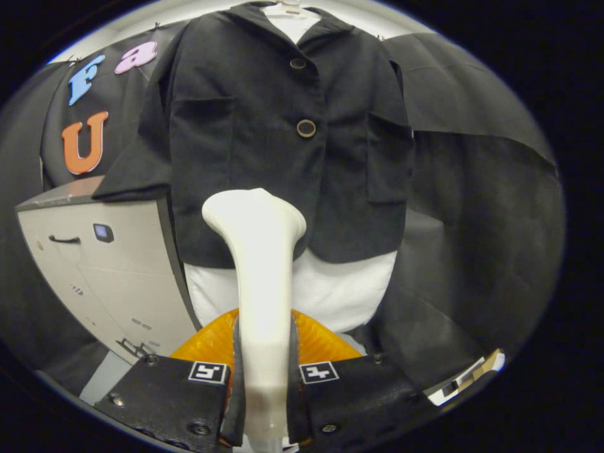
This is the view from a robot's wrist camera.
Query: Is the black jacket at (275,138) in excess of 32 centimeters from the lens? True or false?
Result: false
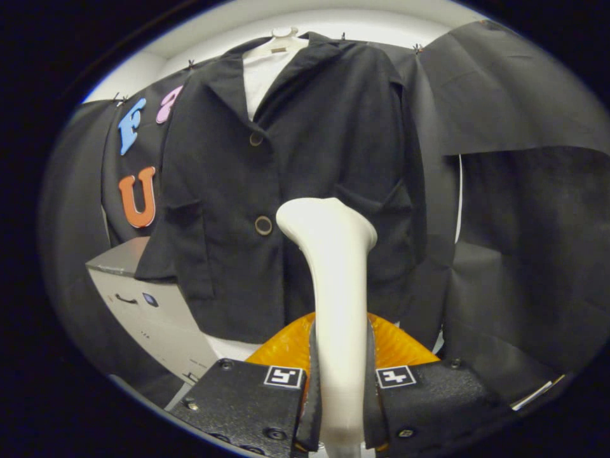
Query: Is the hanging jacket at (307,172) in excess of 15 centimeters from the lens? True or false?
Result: true
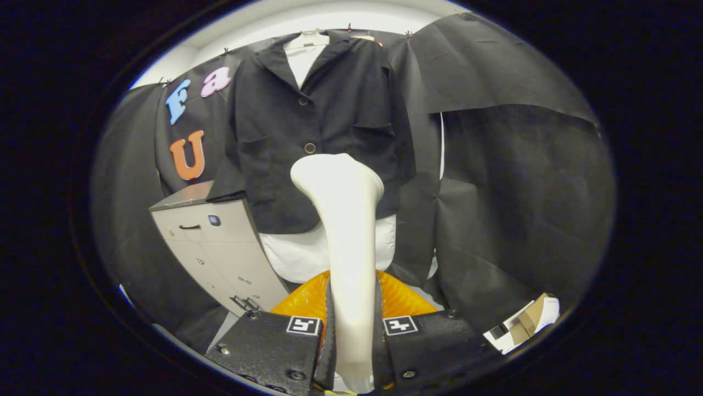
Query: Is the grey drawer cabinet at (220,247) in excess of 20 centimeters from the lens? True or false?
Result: true
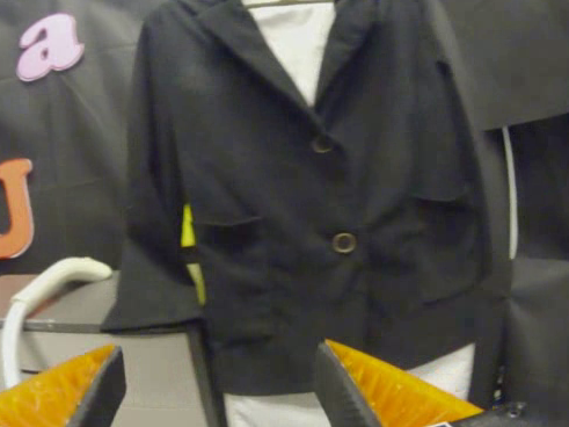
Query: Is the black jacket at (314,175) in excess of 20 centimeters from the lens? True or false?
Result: true
